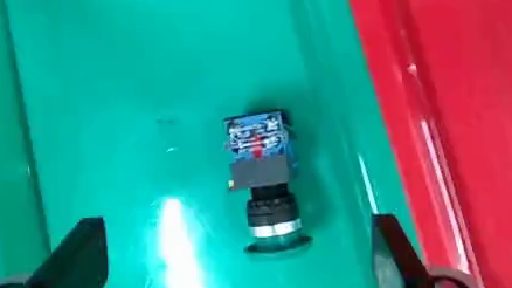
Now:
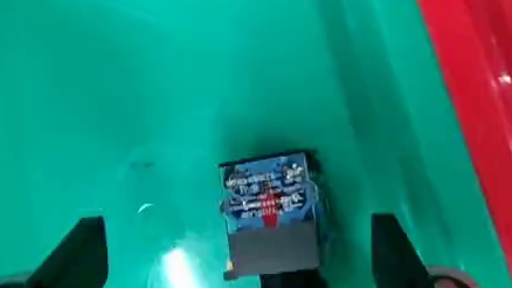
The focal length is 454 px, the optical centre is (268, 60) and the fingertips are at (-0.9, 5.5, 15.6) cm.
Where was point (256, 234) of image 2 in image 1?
[248, 163]
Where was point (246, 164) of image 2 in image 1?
[241, 119]
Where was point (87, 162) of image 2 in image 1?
[125, 118]
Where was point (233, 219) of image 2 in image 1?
[233, 154]
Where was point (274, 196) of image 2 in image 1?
[259, 138]
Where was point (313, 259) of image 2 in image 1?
[285, 177]
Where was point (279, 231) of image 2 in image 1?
[263, 160]
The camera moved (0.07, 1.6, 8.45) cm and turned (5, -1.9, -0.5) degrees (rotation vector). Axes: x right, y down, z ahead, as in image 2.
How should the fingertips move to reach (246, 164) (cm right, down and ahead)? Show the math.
Match in image 1: (241, 119)
Lens distortion: small
Corrected for the turn = (241, 119) rotated by (-5, 1.9, 0.5) degrees = (255, 160)
Disparity in x = 255 - 246 = 9 px, too small to triangulate
Depth: about 16.7 cm
Right of the camera = (x - centre x) * depth / focal length = (246 - 268) * 16.7 / 454 = -0.8 cm
Down from the camera = (y - centre y) * depth / focal length = (164 - 60) * 16.7 / 454 = 3.8 cm
From the fingertips = (right, down, depth) - fingertips = (-0.8, 3.8, 16.7) - (-0.9, 5.5, 15.6) = (0.1, -1.7, 1.1) cm
Would the fingertips close on that exact spot? maybe
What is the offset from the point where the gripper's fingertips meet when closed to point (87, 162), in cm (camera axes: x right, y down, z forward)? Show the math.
Match in image 1: (125, 118)
Lens distortion: small
Corrected for the turn = (125, 118) rotated by (-5, 1.9, 0.5) degrees = (139, 157)
Disparity in x = 139 - 87 = 52 px
Pixels from centre = 139 - 268 = -129 px
Depth = (focal length * move right - pixels from centre * move ahead) / disparity = (454 * 0.07 - (-129) * 8.45) / 52 = (31.78 - (-1090.05)) / 52 = 1121.83 / 52 = 21.6 cm
Right of the camera = (x - centre x) * depth / focal length = (87 - 268) * 21.6 / 454 = -8.6 cm
Down from the camera = (y - centre y) * depth / focal length = (162 - 60) * 21.6 / 454 = 4.9 cm
From the fingertips = (right, down, depth) - fingertips = (-8.6, 4.9, 21.6) - (-0.9, 5.5, 15.6) = (-7.7, -0.6, 6.0) cm
Would the fingertips close on that exact spot? no
